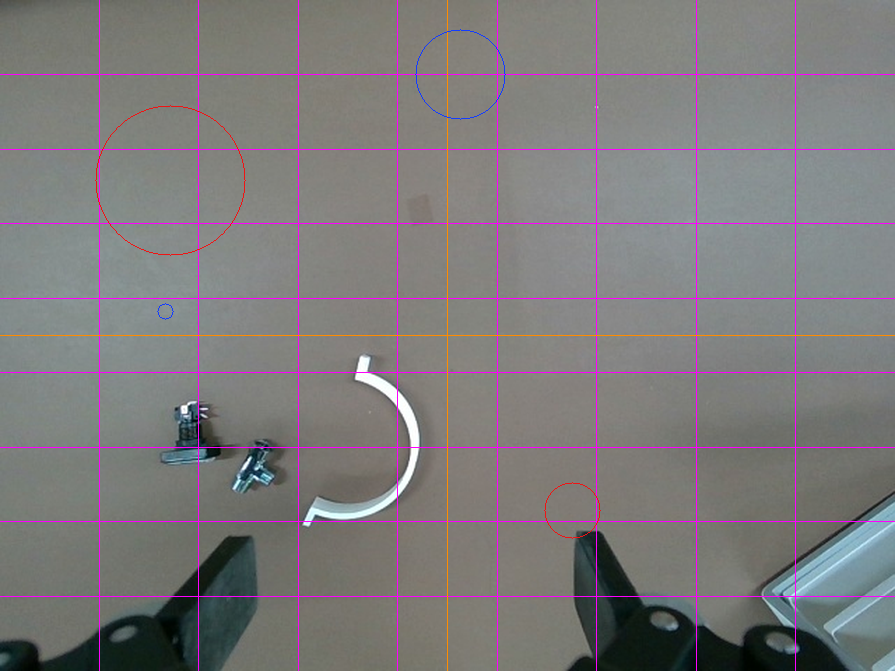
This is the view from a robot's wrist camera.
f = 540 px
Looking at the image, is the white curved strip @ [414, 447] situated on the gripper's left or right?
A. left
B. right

A. left

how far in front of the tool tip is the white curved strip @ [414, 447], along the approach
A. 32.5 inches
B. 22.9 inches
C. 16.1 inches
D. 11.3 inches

C. 16.1 inches

